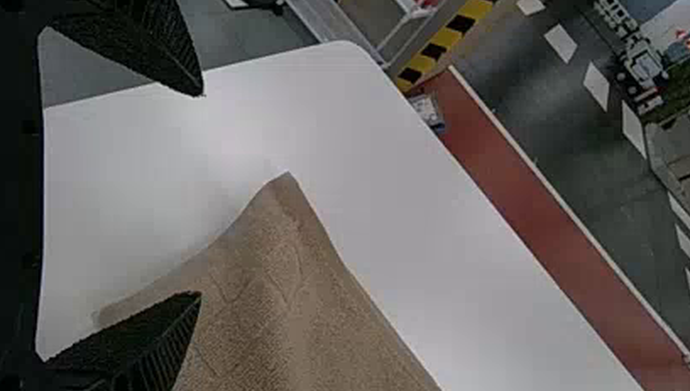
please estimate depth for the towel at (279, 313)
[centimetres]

The towel at (279, 313) sits about 24.5 cm away.

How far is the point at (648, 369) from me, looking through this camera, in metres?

2.273 m.

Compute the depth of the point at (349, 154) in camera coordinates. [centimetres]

Around 37.8 cm.

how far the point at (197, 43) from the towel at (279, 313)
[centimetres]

That's roughly 151.5 cm.

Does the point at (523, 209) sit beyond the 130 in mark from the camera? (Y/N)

N

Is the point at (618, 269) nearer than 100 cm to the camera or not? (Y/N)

N

